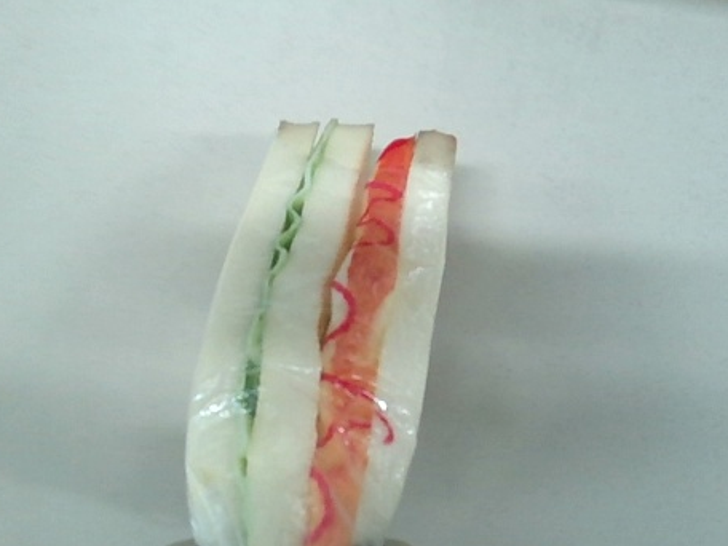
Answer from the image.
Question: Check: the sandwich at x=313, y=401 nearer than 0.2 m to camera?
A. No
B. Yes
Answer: B

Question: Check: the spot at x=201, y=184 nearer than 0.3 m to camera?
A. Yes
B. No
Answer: A

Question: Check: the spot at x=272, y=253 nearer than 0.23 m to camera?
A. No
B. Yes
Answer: B

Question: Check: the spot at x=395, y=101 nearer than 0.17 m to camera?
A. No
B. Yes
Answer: A

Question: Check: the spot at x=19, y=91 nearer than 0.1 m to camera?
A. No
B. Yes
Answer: A

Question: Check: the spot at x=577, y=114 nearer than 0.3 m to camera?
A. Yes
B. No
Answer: A

